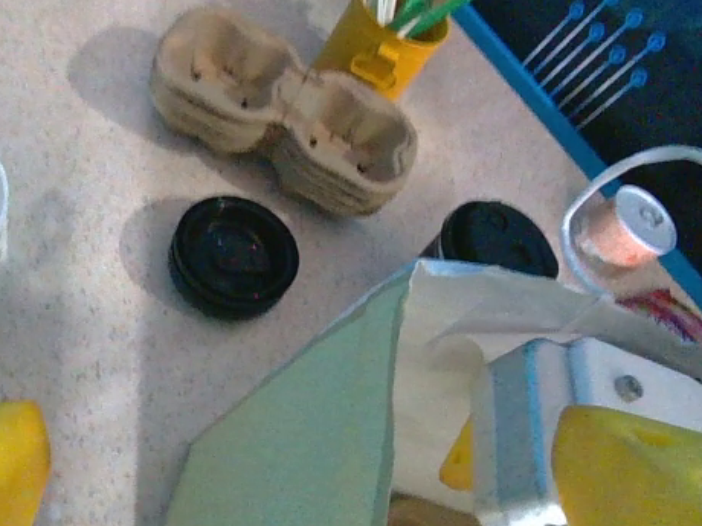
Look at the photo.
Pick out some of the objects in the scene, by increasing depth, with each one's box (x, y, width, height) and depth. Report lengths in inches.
1. black plastic lid: [441, 201, 118, 76]; 15.7 in
2. black plastic lid: [169, 197, 130, 122]; 16.8 in

